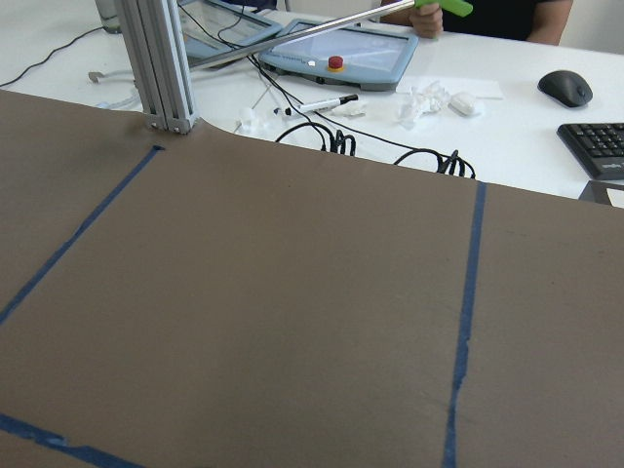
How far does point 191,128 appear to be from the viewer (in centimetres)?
58.7

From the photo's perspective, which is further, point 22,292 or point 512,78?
point 512,78

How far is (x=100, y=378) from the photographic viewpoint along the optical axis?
364 mm

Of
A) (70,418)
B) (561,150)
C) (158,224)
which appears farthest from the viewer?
(561,150)

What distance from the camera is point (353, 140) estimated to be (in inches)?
25.63

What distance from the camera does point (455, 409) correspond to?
350mm

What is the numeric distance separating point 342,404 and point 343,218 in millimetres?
206

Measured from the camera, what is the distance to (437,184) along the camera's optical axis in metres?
0.534

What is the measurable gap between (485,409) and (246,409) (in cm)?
18.5

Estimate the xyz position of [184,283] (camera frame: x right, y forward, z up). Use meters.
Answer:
(-0.123, 0.431, -0.049)

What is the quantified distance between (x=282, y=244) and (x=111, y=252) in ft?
0.567

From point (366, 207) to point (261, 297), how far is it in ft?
0.539

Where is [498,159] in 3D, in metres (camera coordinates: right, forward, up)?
(0.303, 0.737, 0.119)

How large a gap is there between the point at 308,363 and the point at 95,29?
1.062 metres

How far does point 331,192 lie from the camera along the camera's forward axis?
523 mm

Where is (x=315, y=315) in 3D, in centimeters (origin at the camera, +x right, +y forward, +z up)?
(0.2, 40.7, -7.5)

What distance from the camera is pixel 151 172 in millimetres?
545

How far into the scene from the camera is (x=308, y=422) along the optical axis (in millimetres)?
342

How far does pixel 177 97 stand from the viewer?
0.548 metres

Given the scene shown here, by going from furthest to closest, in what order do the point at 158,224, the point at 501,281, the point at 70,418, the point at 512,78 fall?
1. the point at 512,78
2. the point at 158,224
3. the point at 501,281
4. the point at 70,418

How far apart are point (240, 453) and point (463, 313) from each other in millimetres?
225

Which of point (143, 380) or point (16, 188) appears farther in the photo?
point (16, 188)

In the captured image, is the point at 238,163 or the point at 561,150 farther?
the point at 561,150
